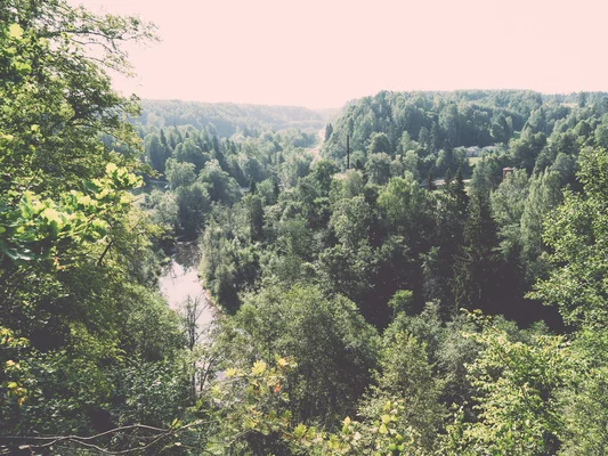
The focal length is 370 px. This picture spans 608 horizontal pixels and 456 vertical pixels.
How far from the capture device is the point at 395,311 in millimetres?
38067

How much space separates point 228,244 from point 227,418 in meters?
53.9

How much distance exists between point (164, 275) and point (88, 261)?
5598 centimetres

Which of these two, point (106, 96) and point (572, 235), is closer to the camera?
point (572, 235)

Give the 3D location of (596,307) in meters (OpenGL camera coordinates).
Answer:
(7.29, -1.98, -9.05)

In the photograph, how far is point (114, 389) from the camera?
9.97 meters

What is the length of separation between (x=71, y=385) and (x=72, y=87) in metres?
7.25

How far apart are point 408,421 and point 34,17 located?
19597 mm

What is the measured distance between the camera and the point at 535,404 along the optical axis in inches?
326

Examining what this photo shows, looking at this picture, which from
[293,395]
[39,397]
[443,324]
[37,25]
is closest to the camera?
[39,397]

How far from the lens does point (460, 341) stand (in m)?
25.7

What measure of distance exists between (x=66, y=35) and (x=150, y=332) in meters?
19.2

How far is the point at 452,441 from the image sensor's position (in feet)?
23.0

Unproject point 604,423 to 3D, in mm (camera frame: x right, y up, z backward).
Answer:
(10665, -6949, -12881)

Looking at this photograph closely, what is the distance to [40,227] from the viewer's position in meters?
2.46

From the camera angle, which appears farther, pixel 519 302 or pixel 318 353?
pixel 519 302

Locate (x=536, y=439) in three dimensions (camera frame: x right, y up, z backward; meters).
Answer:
(4.60, -4.18, -7.22)

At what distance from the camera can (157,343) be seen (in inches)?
938

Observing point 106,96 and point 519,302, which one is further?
point 519,302

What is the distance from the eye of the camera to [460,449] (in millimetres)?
6821

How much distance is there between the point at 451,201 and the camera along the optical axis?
49.1 m

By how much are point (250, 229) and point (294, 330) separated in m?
42.6

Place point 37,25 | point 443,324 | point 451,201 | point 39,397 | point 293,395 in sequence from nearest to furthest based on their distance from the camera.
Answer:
point 39,397, point 37,25, point 293,395, point 443,324, point 451,201
